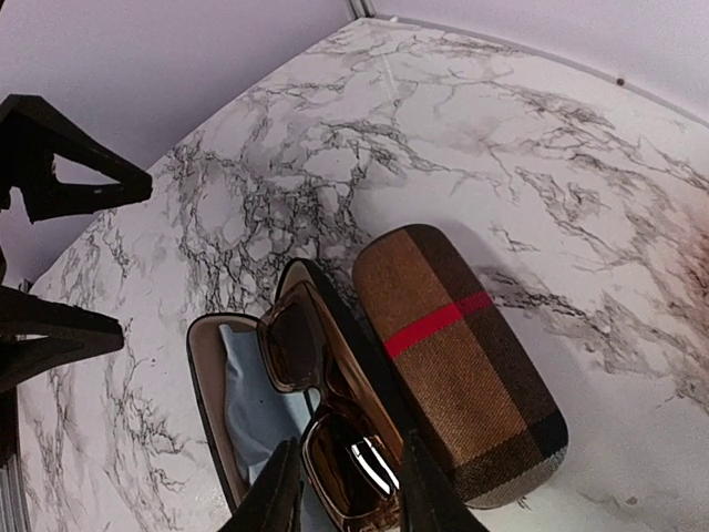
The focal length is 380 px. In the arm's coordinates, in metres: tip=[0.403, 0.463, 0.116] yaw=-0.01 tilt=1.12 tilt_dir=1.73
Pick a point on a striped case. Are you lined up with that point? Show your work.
Striped case: at (489, 416)
Going straight down, the gripper lands at: (416, 478)
Offset right in the image ≈ 0.040 m
Offset up in the image ≈ 0.019 m
Image right, in the arm's axes = (cos(yaw), sin(yaw)) = (cos(-0.01), sin(-0.01)) = (1.000, -0.010)
Image up, in the arm's axes = (-sin(yaw), cos(yaw)) = (0.010, 1.000)
Move = offset right · image right + offset up · image up = 0.040 · (1.000, -0.010) + 0.019 · (0.010, 1.000) = (0.040, 0.019) m
New position = tip + move = (0.403, 0.463) + (0.040, 0.019) = (0.443, 0.482) m
Length of the move = √(0.040² + 0.019²) = 0.044 m
Lined up (within 0.02 m)? 0.044 ≥ 0.02, so no
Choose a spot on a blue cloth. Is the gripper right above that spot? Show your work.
Blue cloth: at (264, 416)
Going straight down, the gripper lands at: (416, 478)
Offset right in the image ≈ -0.075 m
Offset up in the image ≈ 0.035 m
Image right, in the arm's axes = (cos(yaw), sin(yaw)) = (cos(-0.01), sin(-0.01)) = (1.000, -0.010)
Image up, in the arm's axes = (-sin(yaw), cos(yaw)) = (0.010, 1.000)
Move = offset right · image right + offset up · image up = -0.075 · (1.000, -0.010) + 0.035 · (0.010, 1.000) = (-0.075, 0.036) m
New position = tip + move = (0.403, 0.463) + (-0.075, 0.036) = (0.328, 0.499) m
Length of the move = √((-0.075)² + 0.036²) = 0.083 m
Lined up (within 0.02 m)? 0.083 ≥ 0.02, so no
